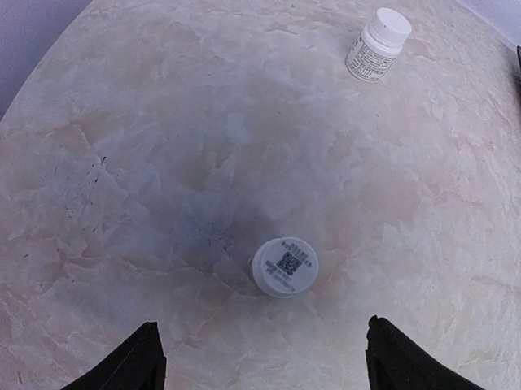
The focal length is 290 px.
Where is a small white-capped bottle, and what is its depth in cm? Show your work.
Position in the image: (285, 264)
Opposite edges: (271, 240), (298, 293)
Apparent size = √((298 − 271)² + (293 − 240)²) = 59 px
True size ≈ 2.5 cm
Distance from the camera = focal length × true size / apparent size = 290 × 2.5 / 59 = 12.3 cm
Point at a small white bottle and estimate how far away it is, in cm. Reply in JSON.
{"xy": [378, 45], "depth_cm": 17.4}
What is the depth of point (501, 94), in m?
0.247
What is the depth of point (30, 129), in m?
0.169
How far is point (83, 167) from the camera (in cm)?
16.7
